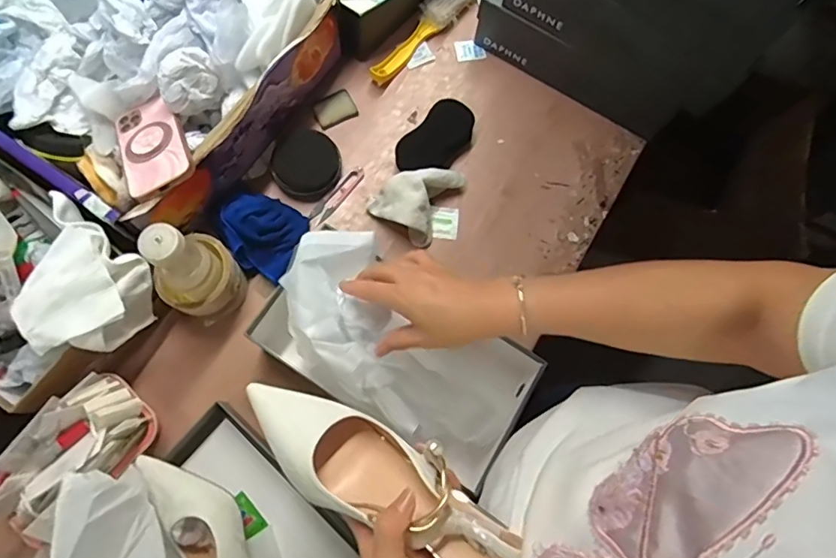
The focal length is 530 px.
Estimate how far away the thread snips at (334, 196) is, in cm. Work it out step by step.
Opposite edges: (360, 168), (309, 229)
Real size across the view: about 10.9 cm
Size in pixels = sqrt((360 - 309)^2 + (229 - 168)^2) = 80 px
Distance = focal length * real size / size in pixels = 530 * 10.9 / 80 = 72.2 cm
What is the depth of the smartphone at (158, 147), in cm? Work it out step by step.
Opposite edges: (133, 109), (166, 186)
Real size across the view: about 9.4 cm
Size in pixels = sqrt((166 - 133)^2 + (186 - 109)^2) = 84 px
Distance = focal length * real size / size in pixels = 530 * 9.4 / 84 = 59.3 cm
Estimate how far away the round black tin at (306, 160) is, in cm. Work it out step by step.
Opposite edges: (304, 127), (304, 202)
Real size across the view: about 10.1 cm
Size in pixels = 202 - 127 = 75 px
Distance = focal length * real size / size in pixels = 530 * 10.1 / 75 = 71.4 cm
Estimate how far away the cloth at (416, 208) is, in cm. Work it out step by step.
Opposite edges: (456, 171), (413, 245)
Real size across the view: about 11.4 cm
Size in pixels = sqrt((456 - 413)^2 + (245 - 171)^2) = 86 px
Distance = focal length * real size / size in pixels = 530 * 11.4 / 86 = 70.3 cm
